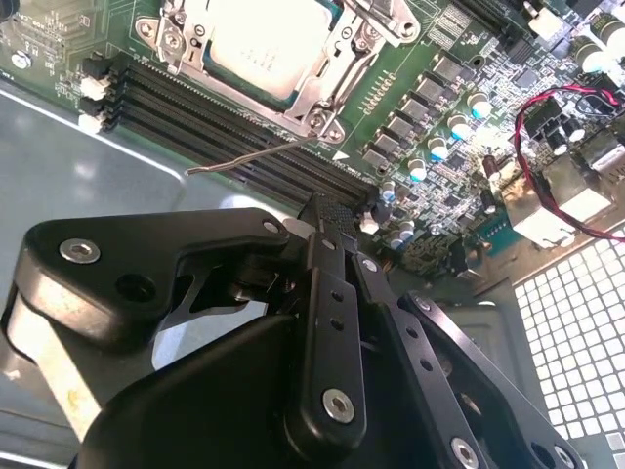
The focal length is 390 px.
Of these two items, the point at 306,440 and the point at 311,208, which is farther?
the point at 311,208

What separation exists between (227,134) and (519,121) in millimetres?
131

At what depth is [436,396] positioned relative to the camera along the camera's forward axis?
74 millimetres

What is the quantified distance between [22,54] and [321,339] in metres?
0.20

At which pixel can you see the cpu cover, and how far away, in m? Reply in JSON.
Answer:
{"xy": [328, 89], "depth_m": 0.167}

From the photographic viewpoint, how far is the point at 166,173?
208mm

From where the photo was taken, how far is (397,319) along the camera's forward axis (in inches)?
3.73

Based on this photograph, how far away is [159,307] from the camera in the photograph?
2.69 inches

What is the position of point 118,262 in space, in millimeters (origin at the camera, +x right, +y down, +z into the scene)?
(-36, 5, 72)

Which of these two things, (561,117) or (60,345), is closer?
(60,345)

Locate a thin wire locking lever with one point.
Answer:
(244,158)

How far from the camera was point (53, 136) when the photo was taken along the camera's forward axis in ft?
0.61

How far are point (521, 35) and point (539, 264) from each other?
108 mm

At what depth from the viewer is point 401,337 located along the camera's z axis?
8.8 cm

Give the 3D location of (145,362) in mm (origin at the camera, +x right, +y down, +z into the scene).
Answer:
(-29, 23, 67)

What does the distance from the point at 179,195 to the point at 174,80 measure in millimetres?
57

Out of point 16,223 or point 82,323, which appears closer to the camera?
point 82,323

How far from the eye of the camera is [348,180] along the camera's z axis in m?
0.20

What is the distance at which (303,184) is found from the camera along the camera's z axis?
8.39 inches
